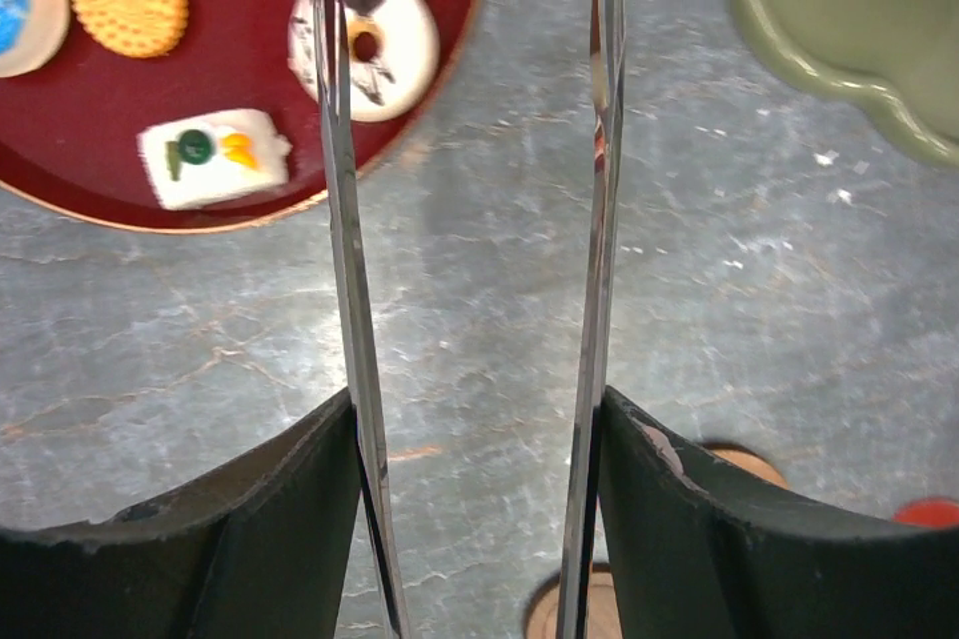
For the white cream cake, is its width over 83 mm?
no
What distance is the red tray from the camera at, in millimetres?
281
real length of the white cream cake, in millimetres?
63
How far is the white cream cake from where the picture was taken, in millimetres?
243
